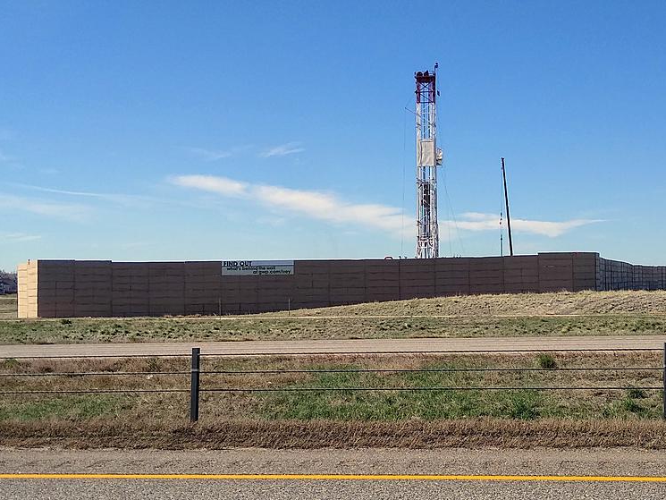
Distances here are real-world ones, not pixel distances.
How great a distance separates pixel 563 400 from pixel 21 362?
14.1m

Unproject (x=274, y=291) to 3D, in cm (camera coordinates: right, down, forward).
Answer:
(-453, 322, 6329)

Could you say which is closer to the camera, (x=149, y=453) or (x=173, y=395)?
(x=149, y=453)

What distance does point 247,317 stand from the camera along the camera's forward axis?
51.7m

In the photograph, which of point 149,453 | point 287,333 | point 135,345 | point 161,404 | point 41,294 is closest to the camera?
point 149,453

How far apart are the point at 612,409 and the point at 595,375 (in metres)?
4.27

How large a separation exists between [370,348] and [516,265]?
1552 inches

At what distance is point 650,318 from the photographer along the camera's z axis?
38763 millimetres

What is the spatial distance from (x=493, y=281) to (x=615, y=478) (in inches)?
2196

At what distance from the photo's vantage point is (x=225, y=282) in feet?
207

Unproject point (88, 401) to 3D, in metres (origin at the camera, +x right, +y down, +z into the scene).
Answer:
(-4.32, 2.67, 14.44)

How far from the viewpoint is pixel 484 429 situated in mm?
9903

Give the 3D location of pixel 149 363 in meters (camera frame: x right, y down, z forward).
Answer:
(-4.52, 2.80, 20.12)

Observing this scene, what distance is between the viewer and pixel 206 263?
6303 cm

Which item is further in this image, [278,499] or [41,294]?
[41,294]

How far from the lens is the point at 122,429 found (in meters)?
10.4

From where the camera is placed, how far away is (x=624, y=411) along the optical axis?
12478mm

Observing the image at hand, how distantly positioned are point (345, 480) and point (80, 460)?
3173 mm

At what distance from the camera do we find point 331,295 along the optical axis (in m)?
63.3

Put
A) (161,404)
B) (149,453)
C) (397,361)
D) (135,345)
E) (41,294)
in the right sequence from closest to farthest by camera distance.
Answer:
(149,453), (161,404), (397,361), (135,345), (41,294)

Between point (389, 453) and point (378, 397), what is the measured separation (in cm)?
514

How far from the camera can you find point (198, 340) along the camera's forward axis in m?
31.5

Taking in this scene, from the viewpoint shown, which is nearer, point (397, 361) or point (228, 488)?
point (228, 488)
